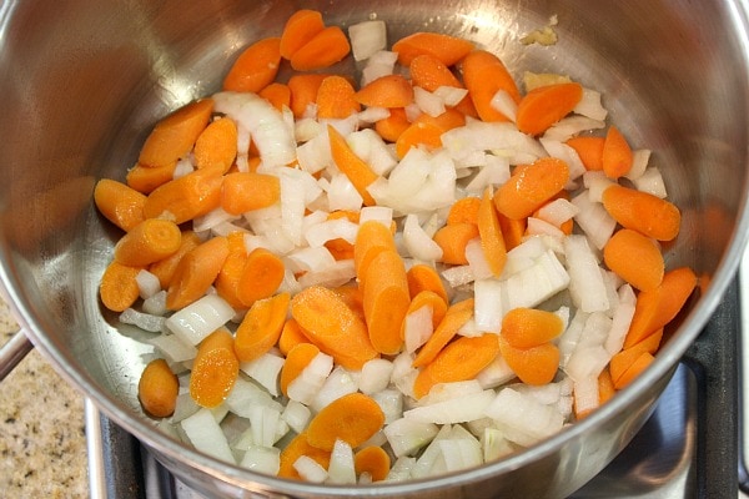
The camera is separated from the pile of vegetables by 465 mm.
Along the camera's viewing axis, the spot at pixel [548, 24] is 537 mm out.
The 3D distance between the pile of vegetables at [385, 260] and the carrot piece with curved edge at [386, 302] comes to 16 mm.
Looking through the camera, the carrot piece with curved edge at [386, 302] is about 457 mm away.
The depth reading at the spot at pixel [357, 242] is 478 mm.
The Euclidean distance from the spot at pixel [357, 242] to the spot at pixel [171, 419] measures 91 mm.
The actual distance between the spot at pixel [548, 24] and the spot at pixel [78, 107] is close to 191 mm.
